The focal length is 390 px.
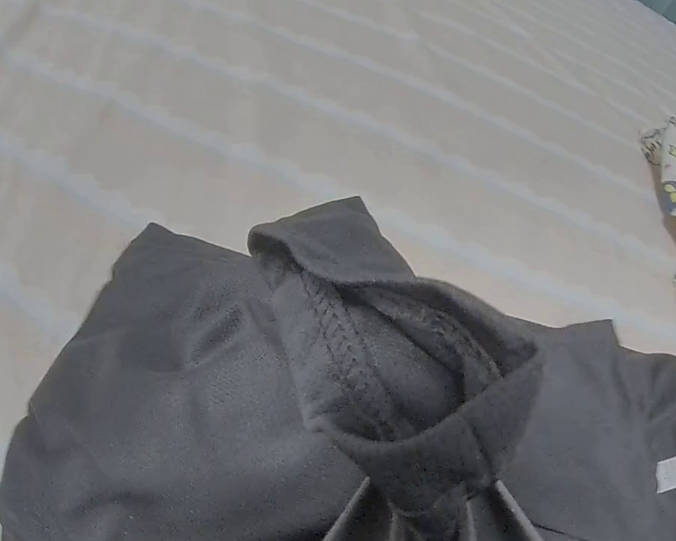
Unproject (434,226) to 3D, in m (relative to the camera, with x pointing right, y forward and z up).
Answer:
(0.064, 0.258, 0.030)

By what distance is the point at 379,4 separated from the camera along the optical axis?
0.400 m

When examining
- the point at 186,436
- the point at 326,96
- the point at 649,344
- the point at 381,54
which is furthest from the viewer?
the point at 381,54

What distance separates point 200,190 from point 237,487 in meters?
0.178

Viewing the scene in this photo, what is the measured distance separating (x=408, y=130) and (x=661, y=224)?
262 millimetres

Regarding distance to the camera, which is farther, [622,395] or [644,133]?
[644,133]

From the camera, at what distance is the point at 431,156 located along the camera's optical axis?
28.9cm

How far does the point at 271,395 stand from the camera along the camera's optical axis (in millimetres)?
163

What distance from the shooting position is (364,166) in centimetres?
27.6

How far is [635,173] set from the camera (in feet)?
1.052

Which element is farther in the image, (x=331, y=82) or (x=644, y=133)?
(x=644, y=133)

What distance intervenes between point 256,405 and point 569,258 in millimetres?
237

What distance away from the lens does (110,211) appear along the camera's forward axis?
0.237 metres

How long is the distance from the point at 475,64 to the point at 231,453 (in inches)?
16.03

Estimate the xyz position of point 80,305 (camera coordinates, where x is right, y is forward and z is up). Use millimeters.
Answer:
(-146, 206, -20)

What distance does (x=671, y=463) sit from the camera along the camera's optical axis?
182 millimetres

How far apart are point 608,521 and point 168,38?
483 mm

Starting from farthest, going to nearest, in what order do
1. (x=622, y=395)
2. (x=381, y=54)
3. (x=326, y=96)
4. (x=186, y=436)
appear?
1. (x=381, y=54)
2. (x=326, y=96)
3. (x=622, y=395)
4. (x=186, y=436)

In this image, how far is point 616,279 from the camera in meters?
0.253

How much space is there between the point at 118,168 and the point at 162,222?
6.0cm

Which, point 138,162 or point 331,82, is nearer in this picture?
point 138,162

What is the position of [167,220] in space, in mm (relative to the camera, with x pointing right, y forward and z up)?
(-106, 238, 29)

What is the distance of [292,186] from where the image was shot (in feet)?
0.853
